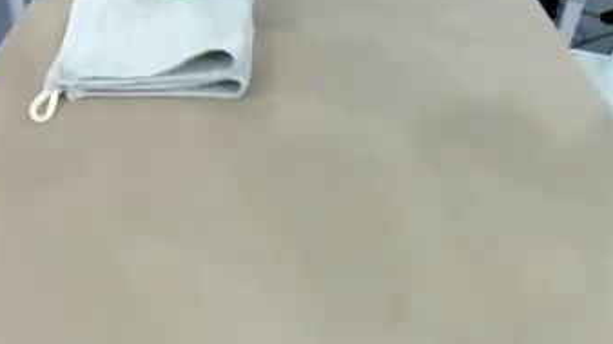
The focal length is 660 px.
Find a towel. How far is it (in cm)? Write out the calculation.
Pixel: (140, 40)
Edges: (58, 54), (253, 29)
Size in pixels = √((253 − 58)² + (54 − 29)²) = 197 px
Real size ≈ 17.6 cm
Distance = focal length × real size ÷ size in pixels = 660 × 17.6 ÷ 197 = 59.0 cm
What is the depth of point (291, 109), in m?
0.535
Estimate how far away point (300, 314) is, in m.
0.393
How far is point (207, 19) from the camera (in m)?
0.583
